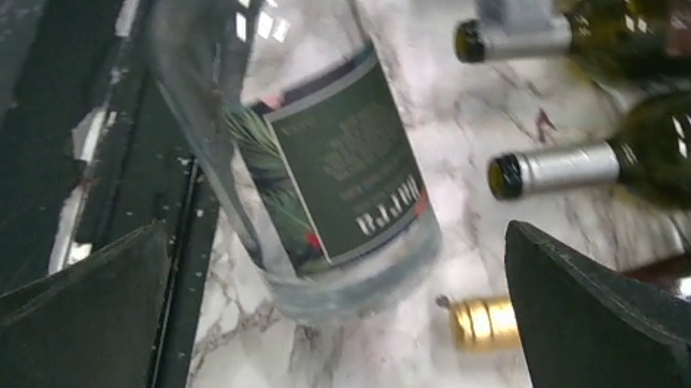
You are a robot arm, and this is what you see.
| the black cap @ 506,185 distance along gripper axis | 5 inches. |
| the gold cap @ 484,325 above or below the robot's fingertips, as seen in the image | Below. |
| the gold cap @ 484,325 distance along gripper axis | 2 inches. |
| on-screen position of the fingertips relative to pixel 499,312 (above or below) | Above. |
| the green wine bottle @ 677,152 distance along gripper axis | 5 inches. |
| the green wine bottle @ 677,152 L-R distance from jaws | Right 7 inches. |
